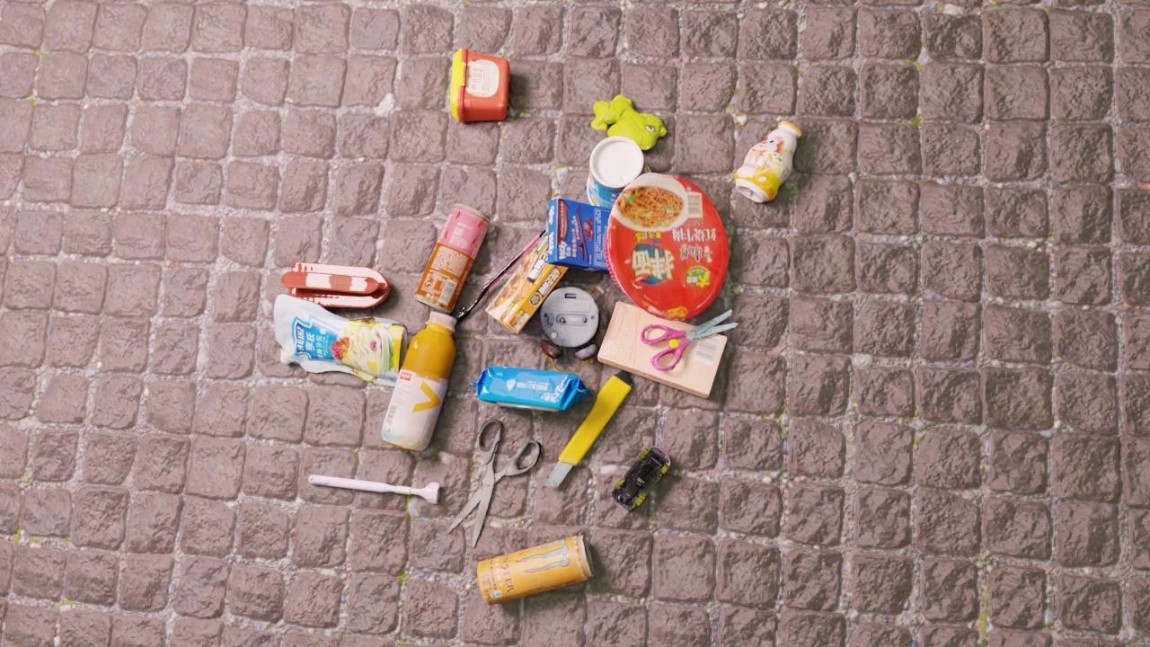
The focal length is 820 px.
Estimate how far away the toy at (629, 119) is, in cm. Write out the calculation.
Edges: (595, 102), (662, 137)
Physical size across the view ≈ 10.6 cm
Apparent size = √((662 - 595)² + (137 - 102)²) = 76 px
Distance from the camera = focal length · physical size / apparent size = 820 · 10.6 / 76 = 114.4 cm
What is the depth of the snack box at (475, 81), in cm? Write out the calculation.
Edges: (465, 48), (465, 123)
Physical size across the view ≈ 10.6 cm
Apparent size = 123 - 48 = 75 px
Distance from the camera = focal length · physical size / apparent size = 820 · 10.6 / 75 = 115.9 cm
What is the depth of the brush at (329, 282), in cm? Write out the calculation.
Edges: (280, 281), (389, 290)
Physical size across the view ≈ 15.3 cm
Apparent size = √((389 - 280)² + (290 - 281)²) = 109 px
Distance from the camera = focal length · physical size / apparent size = 820 · 15.3 / 109 = 115.1 cm
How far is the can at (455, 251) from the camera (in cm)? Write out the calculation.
Edges: (474, 208), (431, 307)
Physical size across the view ≈ 15.0 cm
Apparent size = √((474 - 431)² + (307 - 208)²) = 108 px
Distance from the camera = focal length · physical size / apparent size = 820 · 15.0 / 108 = 113.9 cm
